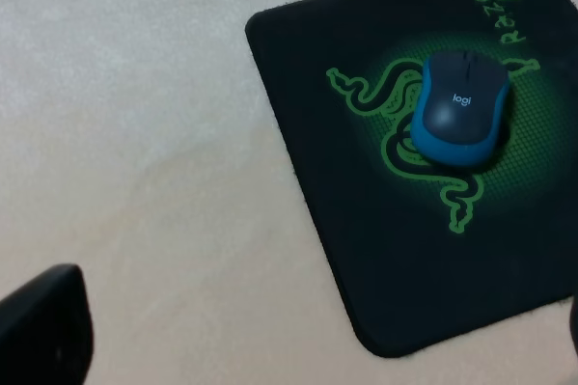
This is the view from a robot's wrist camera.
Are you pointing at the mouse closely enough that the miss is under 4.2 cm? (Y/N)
N

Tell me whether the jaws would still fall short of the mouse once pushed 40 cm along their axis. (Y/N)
N

